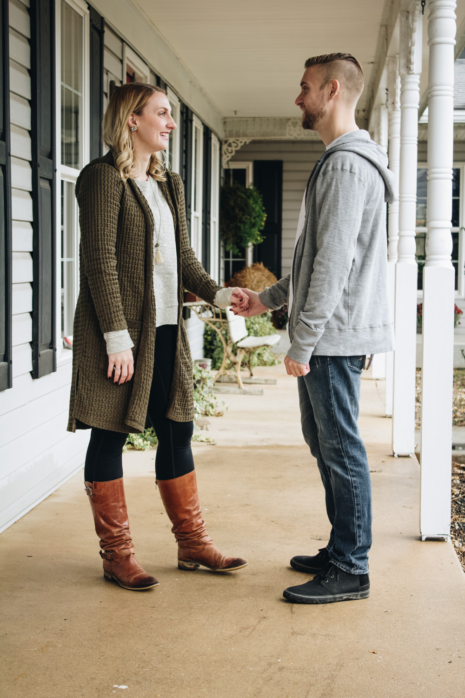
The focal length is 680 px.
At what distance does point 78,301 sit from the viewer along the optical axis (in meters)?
2.37

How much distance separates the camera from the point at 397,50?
536 cm

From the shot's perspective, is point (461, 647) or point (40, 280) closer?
point (461, 647)

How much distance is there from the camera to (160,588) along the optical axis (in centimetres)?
246

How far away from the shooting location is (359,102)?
900 cm

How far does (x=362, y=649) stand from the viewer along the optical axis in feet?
6.69

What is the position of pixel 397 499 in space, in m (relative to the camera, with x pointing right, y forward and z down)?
(0.86, 3.54, 0.78)

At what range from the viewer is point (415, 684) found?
1867mm

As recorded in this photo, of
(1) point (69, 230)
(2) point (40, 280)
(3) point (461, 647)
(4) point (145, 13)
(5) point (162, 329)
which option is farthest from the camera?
(4) point (145, 13)

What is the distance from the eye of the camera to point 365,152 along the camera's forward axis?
7.19ft

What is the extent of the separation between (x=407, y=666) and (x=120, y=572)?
1.03 metres

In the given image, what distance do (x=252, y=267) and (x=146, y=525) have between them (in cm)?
740

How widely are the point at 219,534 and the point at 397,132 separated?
3.81m

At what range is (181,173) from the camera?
7.33 m

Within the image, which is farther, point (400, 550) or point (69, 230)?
point (69, 230)

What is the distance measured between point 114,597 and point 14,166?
1955mm

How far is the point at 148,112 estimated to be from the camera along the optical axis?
234cm

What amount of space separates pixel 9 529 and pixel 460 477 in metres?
2.74

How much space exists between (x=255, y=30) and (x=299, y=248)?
14.5 feet

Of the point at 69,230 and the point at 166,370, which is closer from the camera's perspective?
the point at 166,370

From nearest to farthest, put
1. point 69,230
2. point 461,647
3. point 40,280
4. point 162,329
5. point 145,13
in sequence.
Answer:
point 461,647
point 162,329
point 40,280
point 69,230
point 145,13

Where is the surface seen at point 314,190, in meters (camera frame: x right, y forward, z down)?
(0.27, 2.25, -0.52)

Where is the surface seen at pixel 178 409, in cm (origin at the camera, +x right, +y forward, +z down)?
(-19, 244, 22)
